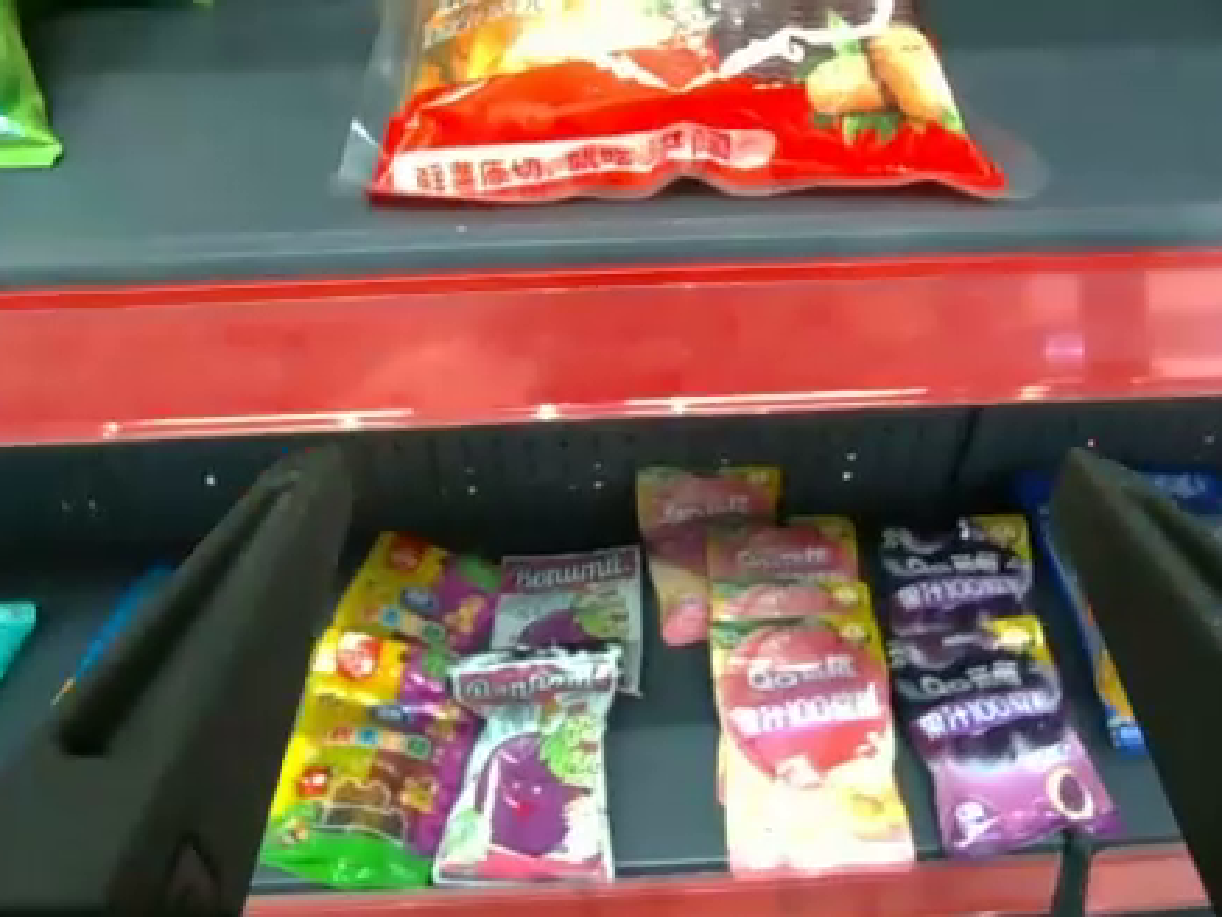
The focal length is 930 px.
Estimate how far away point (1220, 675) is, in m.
0.092
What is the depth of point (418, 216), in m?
0.252
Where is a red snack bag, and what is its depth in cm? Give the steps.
Pixel: (574, 96)
Opposite edges: (404, 102), (954, 102)
Apparent size = 954 - 404 = 550 px
Physical size ≈ 15.1 cm
Depth = focal length * physical size / apparent size = 930 * 15.1 / 550 = 25.5 cm
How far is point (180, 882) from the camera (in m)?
0.077
